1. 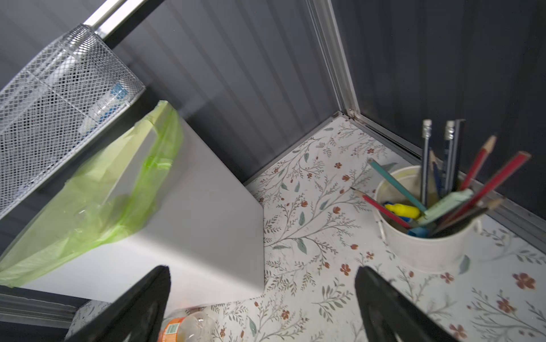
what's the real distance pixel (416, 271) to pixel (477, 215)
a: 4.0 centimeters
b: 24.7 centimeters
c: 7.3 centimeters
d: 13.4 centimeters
d
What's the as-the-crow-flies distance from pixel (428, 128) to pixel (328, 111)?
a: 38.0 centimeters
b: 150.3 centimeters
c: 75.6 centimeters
a
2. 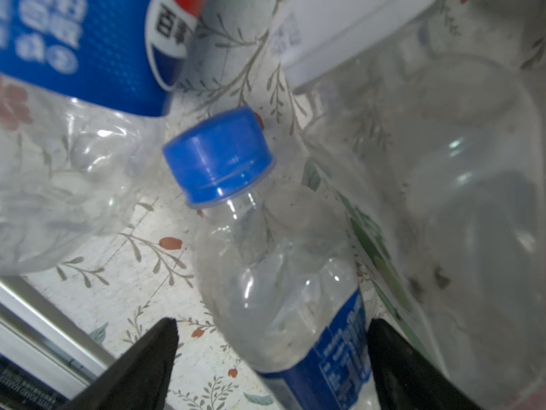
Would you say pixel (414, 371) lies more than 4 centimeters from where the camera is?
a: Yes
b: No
a
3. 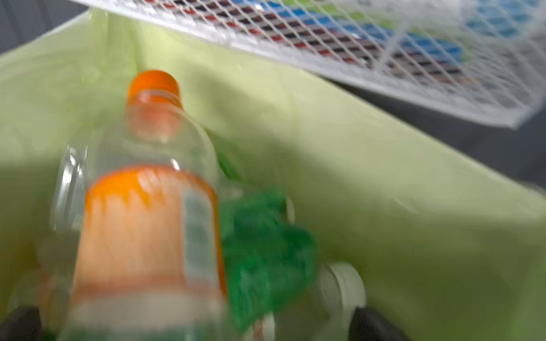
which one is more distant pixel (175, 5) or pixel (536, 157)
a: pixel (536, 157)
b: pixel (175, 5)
a
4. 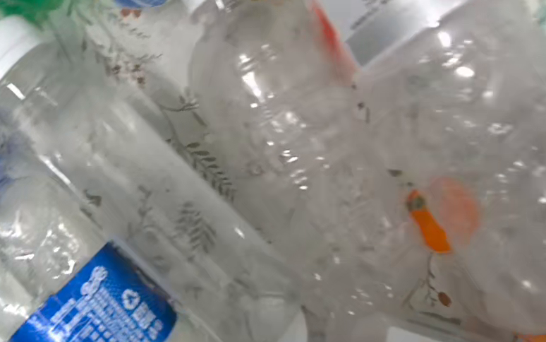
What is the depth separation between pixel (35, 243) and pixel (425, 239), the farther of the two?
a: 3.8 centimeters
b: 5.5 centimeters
b
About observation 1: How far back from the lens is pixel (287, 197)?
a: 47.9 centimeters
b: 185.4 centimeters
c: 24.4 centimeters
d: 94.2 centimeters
a
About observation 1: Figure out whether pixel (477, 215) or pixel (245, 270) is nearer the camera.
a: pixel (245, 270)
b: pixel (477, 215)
b
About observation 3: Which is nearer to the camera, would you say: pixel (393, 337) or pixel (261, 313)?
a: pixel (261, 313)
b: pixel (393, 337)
b
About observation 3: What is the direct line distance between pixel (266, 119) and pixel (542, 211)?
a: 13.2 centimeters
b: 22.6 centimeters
a
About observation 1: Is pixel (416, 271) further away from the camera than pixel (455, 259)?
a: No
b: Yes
b
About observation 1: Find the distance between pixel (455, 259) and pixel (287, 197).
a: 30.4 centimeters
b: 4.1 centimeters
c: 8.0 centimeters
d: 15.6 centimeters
a
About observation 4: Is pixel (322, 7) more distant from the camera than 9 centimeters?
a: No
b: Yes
b
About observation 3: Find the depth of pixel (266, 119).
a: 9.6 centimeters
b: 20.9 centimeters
b
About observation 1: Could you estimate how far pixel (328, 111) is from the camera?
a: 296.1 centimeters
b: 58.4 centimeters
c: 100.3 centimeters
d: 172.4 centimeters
b
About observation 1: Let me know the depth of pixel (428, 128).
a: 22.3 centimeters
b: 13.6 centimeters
a
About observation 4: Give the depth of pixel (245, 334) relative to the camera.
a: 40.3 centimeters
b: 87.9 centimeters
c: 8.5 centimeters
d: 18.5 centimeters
d
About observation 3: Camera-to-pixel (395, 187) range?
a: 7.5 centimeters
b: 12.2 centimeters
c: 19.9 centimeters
c
